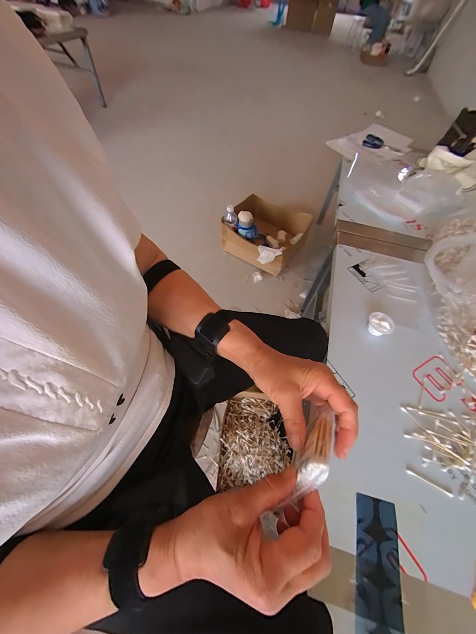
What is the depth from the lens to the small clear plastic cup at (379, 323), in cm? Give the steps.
Opposite edges: (367, 324), (394, 325)
Real size across the line of sight ≈ 6.1 cm
Size in the image = √((394 - 367)² + (325 - 324)²) = 27 px
Focal length ≈ 240 px
Distance from the camera = focal length · real size / size in the image = 240 · 6.1 / 27 = 54.2 cm
